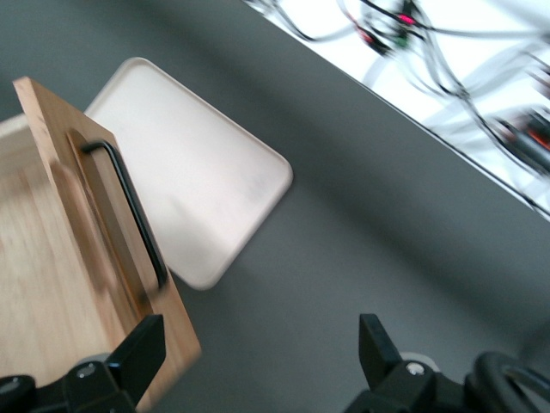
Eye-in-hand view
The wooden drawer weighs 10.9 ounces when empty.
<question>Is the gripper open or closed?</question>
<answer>It is open.</answer>
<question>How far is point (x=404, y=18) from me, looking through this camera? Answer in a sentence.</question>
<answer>The camera is separated from point (x=404, y=18) by 0.594 m.</answer>
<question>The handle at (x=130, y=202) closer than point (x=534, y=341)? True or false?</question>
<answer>true</answer>
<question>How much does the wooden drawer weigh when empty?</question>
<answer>The wooden drawer weighs 10.9 ounces when empty.</answer>
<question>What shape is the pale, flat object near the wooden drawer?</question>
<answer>It is a rectangle with rounded corners.</answer>
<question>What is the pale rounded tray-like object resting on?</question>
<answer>It is resting on the dark grey surface.</answer>
